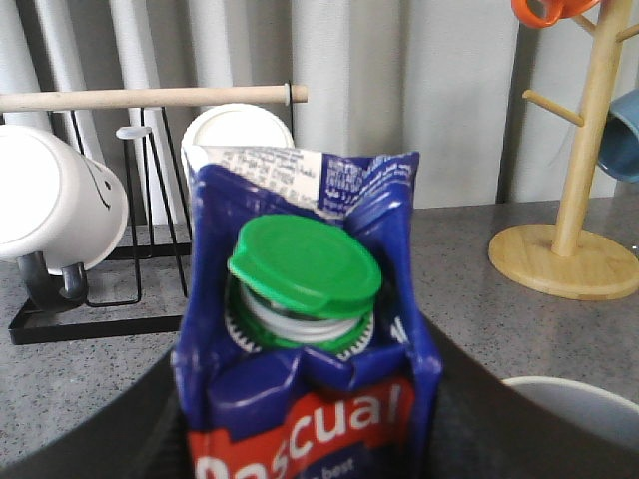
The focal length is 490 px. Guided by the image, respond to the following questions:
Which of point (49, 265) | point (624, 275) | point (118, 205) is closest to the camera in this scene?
point (49, 265)

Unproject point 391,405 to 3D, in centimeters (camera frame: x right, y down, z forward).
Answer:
(1.3, 3.5, 9.1)

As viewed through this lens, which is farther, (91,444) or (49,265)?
(49,265)

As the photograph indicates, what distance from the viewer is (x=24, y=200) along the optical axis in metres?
0.301

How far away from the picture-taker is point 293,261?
0.287 ft

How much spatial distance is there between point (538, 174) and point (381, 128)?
199 millimetres

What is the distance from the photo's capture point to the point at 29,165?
30.5 centimetres

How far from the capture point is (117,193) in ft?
1.212

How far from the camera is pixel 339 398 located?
8.6 centimetres

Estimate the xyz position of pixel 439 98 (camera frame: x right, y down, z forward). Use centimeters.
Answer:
(13.6, -13.5, 55.7)

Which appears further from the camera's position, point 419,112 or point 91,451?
point 419,112

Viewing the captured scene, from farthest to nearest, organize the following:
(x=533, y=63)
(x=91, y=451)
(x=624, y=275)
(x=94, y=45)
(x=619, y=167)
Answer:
(x=533, y=63) → (x=94, y=45) → (x=619, y=167) → (x=624, y=275) → (x=91, y=451)

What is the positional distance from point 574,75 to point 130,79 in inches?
18.95

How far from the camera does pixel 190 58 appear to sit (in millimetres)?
518

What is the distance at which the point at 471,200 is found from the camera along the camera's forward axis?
1.997ft

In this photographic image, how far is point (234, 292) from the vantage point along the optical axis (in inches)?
3.52

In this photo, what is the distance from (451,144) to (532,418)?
21.10 inches

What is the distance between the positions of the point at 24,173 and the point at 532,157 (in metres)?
0.526

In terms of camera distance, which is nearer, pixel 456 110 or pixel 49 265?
pixel 49 265

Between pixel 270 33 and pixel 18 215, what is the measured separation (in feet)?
1.085

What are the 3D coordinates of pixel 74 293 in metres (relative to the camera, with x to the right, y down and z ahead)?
(-0.169, 0.053, 0.341)

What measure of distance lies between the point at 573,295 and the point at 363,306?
0.395 metres

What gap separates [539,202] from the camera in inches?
24.05
